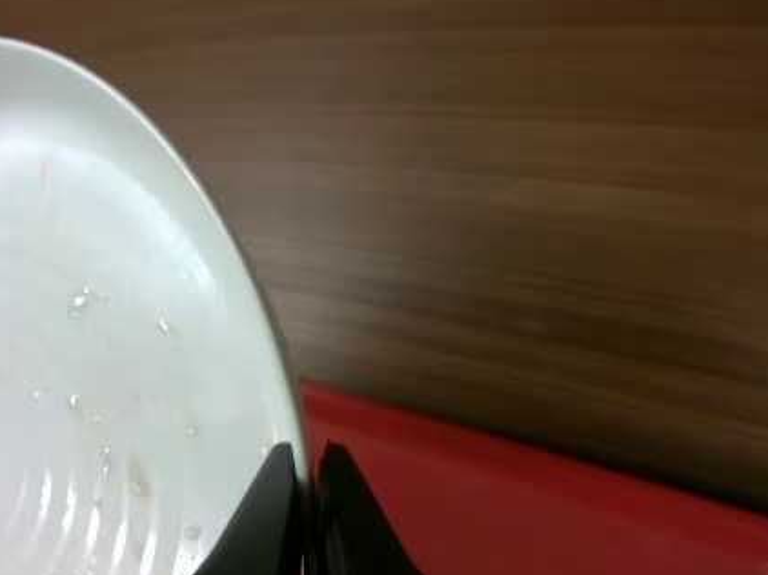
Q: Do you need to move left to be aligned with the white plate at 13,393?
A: Yes.
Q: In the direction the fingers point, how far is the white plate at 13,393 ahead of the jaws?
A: 0.042 m.
